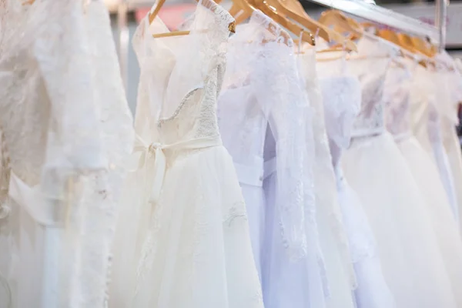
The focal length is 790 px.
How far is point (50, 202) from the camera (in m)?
2.584
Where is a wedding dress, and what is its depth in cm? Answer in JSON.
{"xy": [432, 124], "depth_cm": 480.0}
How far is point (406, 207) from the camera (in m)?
4.164
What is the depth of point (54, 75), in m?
2.542
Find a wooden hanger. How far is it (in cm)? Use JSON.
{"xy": [342, 23], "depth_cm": 401.9}
